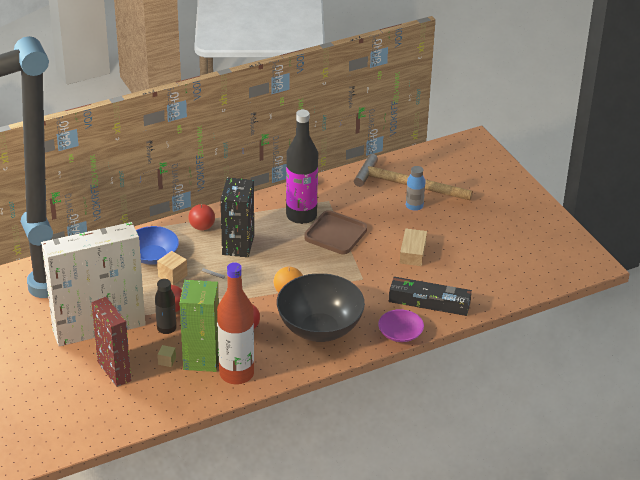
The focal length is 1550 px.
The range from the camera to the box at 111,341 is 10.7 feet.
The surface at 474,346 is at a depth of 15.6 feet.
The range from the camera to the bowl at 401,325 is 11.5 feet.
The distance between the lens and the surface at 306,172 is 12.1 feet.
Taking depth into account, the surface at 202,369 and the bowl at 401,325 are 1.5 feet apart.
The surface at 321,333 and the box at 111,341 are 1.5 feet apart.
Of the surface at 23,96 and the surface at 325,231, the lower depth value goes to the surface at 23,96.
